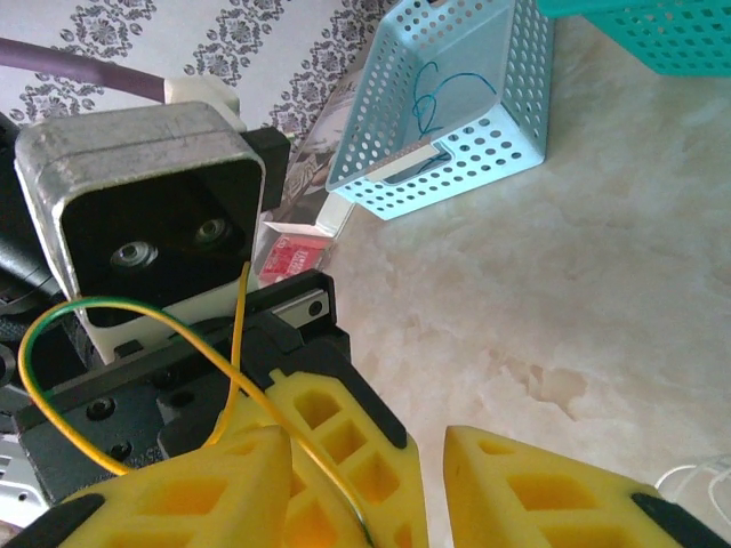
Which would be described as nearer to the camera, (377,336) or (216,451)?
(216,451)

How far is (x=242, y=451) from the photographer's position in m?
0.079

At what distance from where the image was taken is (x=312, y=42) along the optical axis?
2.325 feet

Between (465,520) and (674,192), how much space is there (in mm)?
288

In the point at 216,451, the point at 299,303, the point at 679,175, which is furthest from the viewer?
the point at 679,175

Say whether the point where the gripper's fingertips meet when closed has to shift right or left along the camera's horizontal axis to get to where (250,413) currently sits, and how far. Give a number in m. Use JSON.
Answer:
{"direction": "left", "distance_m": 0.028}

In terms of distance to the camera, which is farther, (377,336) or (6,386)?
(377,336)

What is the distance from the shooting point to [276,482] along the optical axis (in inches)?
3.14

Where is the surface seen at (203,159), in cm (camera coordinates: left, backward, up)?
(3.3, -9.0, 2.4)

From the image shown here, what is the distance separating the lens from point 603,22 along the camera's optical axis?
0.287m

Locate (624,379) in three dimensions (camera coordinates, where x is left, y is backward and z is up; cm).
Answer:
(-14.7, -25.4, -5.7)

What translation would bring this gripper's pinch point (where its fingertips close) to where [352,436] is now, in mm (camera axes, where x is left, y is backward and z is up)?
(4, -23, -5)

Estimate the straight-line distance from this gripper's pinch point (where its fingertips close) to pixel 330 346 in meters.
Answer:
0.044

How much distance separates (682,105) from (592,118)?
0.212ft

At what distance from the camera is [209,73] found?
2.144 ft

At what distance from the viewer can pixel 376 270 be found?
482 mm

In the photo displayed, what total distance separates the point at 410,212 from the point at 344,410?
1.264 ft

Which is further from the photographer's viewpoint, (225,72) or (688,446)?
(225,72)

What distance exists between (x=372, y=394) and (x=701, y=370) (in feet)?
0.662

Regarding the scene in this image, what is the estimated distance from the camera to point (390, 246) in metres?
0.482

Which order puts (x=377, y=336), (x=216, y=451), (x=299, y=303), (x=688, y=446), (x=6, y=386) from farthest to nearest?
1. (x=377, y=336)
2. (x=688, y=446)
3. (x=6, y=386)
4. (x=299, y=303)
5. (x=216, y=451)

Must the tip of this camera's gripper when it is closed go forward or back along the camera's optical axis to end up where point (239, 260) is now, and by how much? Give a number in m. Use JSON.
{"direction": "forward", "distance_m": 0.028}

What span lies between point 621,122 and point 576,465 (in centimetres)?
34.1

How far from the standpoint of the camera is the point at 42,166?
0.258 feet

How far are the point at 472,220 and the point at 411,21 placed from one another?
32.4 centimetres

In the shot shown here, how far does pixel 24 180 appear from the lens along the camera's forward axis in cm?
8.4

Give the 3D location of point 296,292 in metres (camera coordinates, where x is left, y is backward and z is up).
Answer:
(0.025, -0.160, -0.005)
